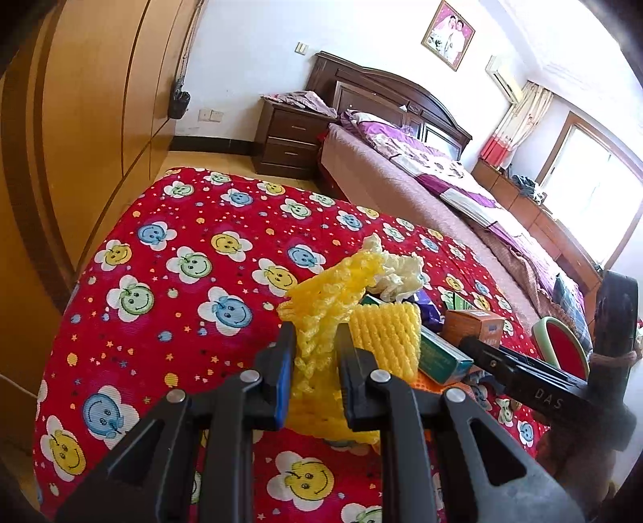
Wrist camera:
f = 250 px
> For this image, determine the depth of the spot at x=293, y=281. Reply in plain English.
From the lens, the spot at x=293, y=281 is about 8.3 in away.
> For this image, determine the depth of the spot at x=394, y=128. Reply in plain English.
From the lens, the spot at x=394, y=128 is about 61.2 in away.
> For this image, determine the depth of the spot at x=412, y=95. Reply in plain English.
From the lens, the spot at x=412, y=95 is about 68.6 in away.
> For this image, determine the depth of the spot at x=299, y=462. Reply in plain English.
From the lens, the spot at x=299, y=462 is about 4.2 in away.
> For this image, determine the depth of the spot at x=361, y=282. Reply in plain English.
From the lens, the spot at x=361, y=282 is about 5.0 in away.
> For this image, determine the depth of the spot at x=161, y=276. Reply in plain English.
From the lens, the spot at x=161, y=276 is about 6.4 in away.
